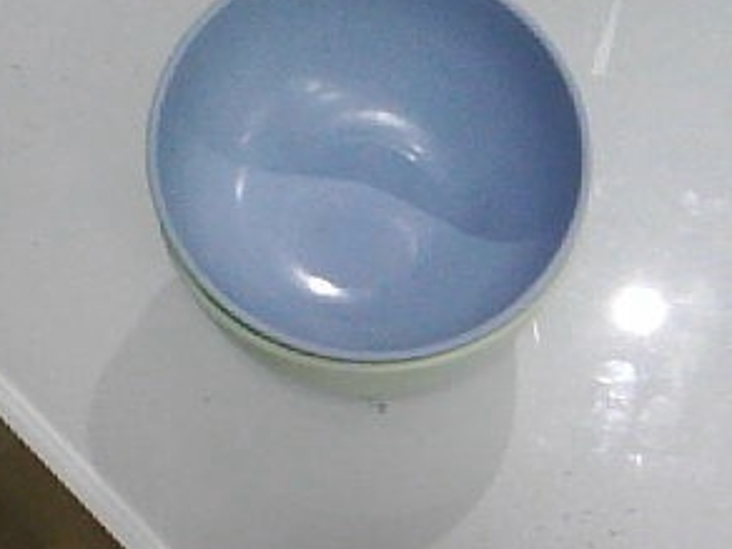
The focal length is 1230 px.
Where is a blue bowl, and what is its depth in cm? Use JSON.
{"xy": [367, 164], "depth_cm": 43.5}
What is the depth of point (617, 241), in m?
0.445
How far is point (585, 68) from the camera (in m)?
0.484
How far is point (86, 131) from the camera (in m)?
0.473
